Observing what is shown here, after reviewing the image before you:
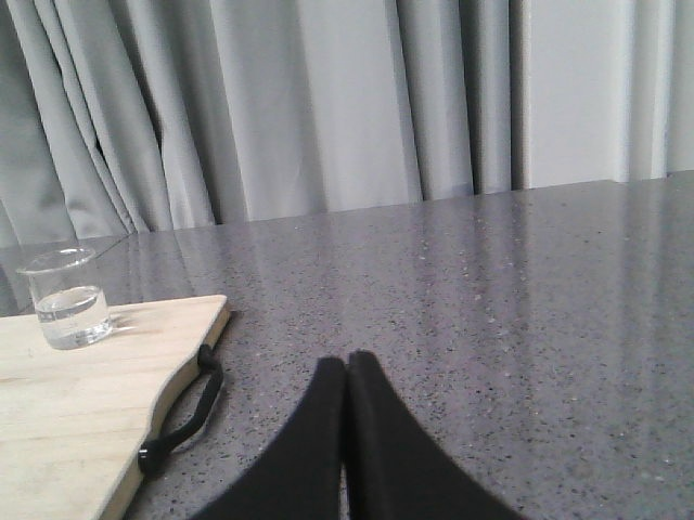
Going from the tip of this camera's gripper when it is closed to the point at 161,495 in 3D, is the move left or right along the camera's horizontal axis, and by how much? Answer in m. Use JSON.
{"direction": "left", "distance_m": 0.090}

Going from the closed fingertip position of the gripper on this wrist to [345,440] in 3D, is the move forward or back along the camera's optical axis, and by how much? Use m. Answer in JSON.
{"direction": "back", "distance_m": 0.029}

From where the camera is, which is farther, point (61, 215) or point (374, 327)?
point (61, 215)

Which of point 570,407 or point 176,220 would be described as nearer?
point 570,407

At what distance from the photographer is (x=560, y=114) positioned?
0.718 m

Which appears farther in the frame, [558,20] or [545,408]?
[558,20]

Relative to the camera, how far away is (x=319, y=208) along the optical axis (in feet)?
2.532

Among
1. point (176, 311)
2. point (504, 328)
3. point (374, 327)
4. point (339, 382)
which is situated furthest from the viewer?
point (176, 311)

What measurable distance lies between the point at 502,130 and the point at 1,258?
700 millimetres

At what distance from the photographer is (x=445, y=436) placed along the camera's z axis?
0.879 ft

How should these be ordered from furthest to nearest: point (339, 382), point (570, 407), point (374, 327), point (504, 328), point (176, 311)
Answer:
point (176, 311)
point (374, 327)
point (504, 328)
point (570, 407)
point (339, 382)

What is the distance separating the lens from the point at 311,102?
28.91 inches

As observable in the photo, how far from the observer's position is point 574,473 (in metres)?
0.235

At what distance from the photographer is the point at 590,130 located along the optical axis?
72.5cm

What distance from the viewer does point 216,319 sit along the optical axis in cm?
40.2

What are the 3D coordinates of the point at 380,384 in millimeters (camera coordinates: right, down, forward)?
(5, 25, 97)

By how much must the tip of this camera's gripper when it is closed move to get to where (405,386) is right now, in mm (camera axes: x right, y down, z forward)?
(31, 50, 197)

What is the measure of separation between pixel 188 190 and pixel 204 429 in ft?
1.650

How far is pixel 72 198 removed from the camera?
76.0 cm

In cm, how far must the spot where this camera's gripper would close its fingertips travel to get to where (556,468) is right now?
16.6

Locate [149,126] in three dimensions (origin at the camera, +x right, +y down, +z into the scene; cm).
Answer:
(-27.9, -16.9, 73.8)

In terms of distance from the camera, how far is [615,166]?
28.86 inches

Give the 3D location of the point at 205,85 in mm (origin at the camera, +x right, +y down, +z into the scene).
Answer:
(-197, -221, 721)

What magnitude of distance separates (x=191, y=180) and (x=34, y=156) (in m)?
0.220

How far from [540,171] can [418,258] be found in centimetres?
31.4

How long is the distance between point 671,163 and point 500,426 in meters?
0.618

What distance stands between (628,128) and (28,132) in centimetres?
81.1
